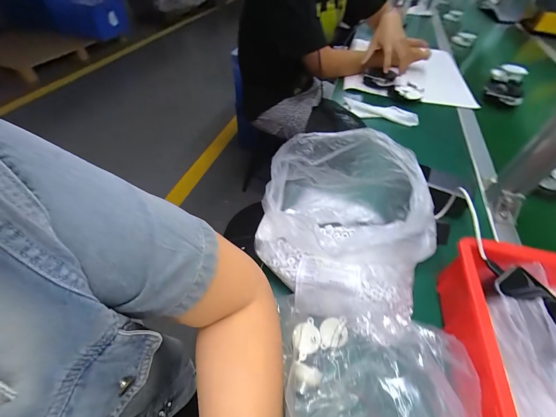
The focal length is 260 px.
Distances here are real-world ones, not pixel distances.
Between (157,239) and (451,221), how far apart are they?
465 millimetres

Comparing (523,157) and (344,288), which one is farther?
(523,157)

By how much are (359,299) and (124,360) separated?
246 millimetres

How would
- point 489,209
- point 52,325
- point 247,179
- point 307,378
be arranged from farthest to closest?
point 247,179, point 489,209, point 307,378, point 52,325

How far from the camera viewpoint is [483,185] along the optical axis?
0.515 metres

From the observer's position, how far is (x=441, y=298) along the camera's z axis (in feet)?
1.158

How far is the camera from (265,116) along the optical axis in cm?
103.0

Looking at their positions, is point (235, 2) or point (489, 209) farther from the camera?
point (235, 2)

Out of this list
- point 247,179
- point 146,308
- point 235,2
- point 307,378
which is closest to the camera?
point 146,308

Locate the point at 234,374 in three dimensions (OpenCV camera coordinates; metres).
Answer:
(-0.040, 0.151, 0.240)

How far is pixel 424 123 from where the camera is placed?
685 mm

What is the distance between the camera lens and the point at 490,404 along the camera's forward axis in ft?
0.780

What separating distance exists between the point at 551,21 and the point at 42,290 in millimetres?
1799

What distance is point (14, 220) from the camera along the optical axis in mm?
132

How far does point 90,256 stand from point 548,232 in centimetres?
78.4

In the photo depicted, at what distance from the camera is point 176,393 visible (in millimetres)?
386

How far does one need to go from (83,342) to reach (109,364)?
36 mm

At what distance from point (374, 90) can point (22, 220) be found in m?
0.815

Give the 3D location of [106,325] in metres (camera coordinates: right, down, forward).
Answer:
(-0.118, 0.080, 0.182)

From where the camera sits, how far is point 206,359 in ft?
0.811

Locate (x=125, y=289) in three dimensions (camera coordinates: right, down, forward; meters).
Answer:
(-0.111, 0.059, 0.192)

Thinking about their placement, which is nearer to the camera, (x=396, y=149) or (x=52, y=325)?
(x=52, y=325)

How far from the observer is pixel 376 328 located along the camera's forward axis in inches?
12.33
